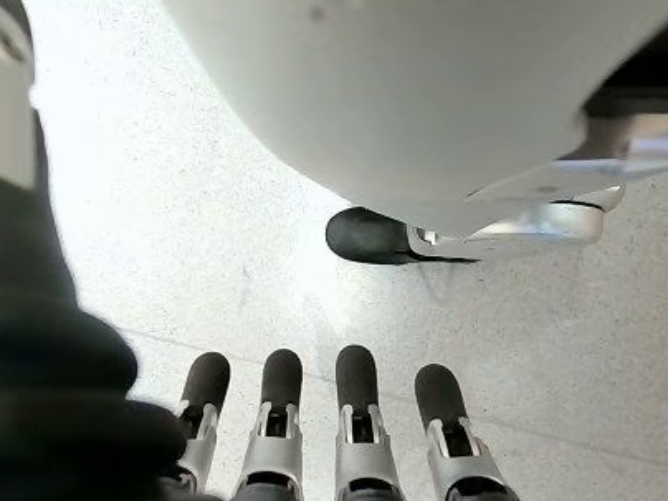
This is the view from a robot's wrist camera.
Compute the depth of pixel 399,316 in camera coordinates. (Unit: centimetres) 68.7 cm
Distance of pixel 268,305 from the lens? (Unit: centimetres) 69.1 cm
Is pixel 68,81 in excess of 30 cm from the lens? Yes
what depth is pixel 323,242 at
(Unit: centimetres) 69.0 cm
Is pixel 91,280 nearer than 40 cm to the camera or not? No
